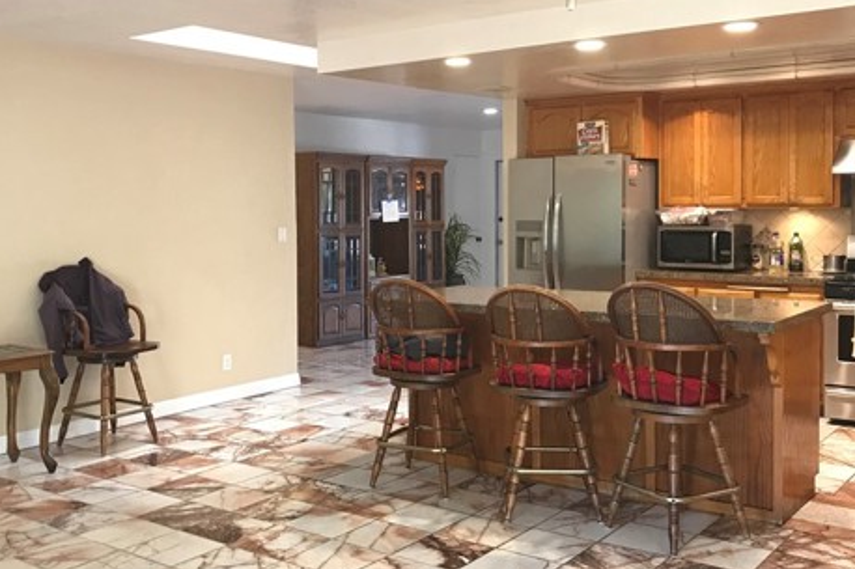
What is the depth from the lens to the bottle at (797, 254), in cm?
666.1
